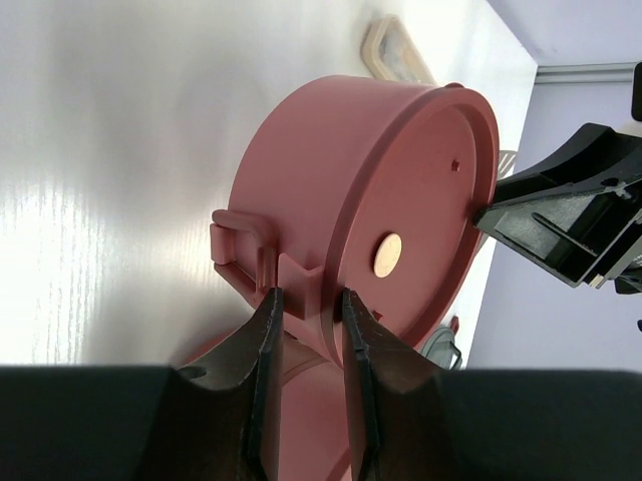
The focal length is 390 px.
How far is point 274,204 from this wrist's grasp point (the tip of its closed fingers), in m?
0.04

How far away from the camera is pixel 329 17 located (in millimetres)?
340

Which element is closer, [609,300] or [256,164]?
[256,164]

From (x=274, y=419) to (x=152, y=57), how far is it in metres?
0.24

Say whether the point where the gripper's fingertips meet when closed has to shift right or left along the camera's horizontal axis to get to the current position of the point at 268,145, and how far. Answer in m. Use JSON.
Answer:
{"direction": "left", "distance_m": 0.021}

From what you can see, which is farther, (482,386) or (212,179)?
(212,179)

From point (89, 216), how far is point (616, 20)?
743mm

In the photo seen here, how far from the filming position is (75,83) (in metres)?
0.21

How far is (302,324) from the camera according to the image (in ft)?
0.48

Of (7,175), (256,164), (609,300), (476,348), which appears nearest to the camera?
(256,164)

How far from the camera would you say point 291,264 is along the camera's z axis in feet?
0.47

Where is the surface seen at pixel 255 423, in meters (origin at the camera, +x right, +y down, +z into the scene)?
(-0.010, 0.028, 0.061)

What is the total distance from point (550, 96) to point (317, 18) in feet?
2.37

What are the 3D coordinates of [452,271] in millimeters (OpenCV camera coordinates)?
(83, 17, 250)

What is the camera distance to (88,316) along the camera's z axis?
0.25m

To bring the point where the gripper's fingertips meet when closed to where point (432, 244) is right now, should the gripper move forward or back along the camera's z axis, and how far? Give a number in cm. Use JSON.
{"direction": "forward", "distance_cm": 7.3}

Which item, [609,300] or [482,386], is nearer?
[482,386]

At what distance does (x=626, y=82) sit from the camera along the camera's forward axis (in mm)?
753

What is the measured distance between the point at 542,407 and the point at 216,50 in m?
0.29

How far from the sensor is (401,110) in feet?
0.46

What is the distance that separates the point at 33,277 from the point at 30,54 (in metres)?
0.12

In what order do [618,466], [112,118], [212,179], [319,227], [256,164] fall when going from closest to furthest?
[618,466] → [319,227] → [256,164] → [112,118] → [212,179]

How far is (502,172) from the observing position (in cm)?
69.0

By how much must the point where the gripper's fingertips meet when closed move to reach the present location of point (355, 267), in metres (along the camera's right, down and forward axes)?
(0.016, -0.009, 0.023)

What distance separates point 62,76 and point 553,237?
0.988 ft

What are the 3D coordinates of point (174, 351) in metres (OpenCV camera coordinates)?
(-0.116, 0.083, 0.303)

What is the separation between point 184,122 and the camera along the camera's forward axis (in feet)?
0.87
